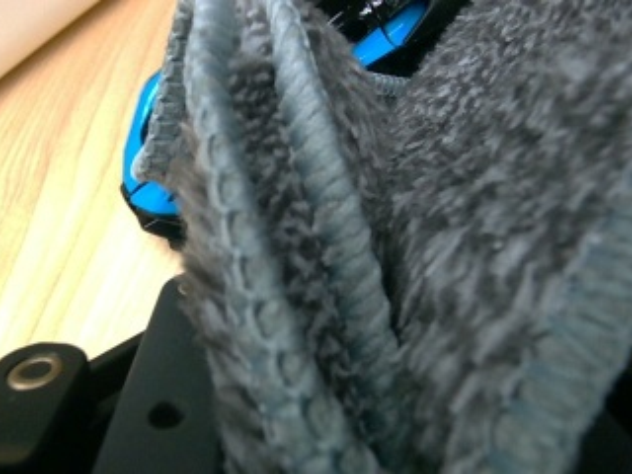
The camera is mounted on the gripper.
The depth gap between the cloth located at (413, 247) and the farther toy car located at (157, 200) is 6 cm.
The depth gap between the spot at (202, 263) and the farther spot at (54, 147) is 11 cm.
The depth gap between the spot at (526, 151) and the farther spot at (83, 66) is 13 cm.
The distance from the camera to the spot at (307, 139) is 7 cm.
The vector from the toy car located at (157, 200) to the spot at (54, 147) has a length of 8 cm.
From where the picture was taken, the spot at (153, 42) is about 19 cm away.
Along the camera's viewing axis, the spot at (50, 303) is 14 cm out.
